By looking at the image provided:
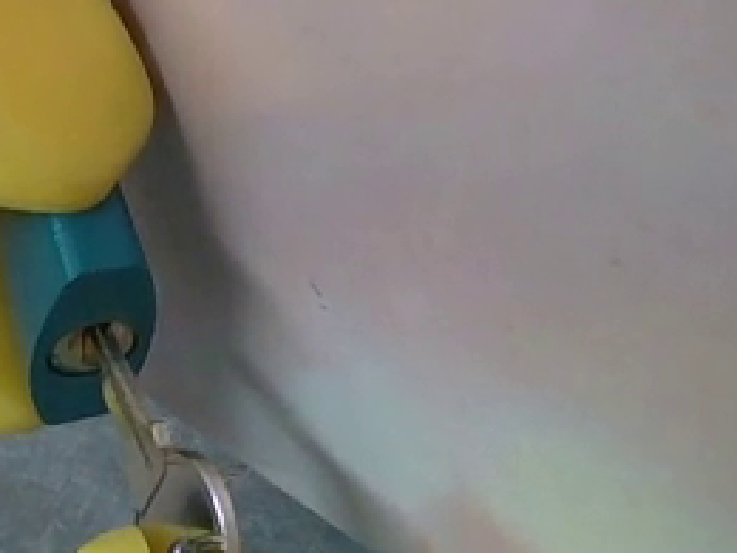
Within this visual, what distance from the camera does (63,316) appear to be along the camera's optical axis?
92mm

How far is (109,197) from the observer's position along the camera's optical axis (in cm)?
9.5

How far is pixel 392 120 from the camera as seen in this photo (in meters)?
0.071

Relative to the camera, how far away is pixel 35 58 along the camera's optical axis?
0.089 meters

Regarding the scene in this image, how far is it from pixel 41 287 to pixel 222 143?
0.020m

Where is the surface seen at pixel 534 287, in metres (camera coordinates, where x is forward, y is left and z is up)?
(0.067, -0.009, -0.001)

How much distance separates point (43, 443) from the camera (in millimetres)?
274

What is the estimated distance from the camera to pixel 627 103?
2.20 inches

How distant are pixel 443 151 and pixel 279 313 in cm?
3.3

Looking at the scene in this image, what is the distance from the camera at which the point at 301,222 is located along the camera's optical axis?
3.38 inches

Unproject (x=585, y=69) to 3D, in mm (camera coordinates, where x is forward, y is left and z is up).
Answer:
(57, -11, 10)

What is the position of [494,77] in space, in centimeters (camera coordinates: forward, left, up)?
(6.3, -0.7, 1.1)

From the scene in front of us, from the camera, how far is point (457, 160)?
0.067m

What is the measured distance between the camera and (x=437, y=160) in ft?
0.226

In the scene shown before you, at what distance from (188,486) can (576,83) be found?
50 mm
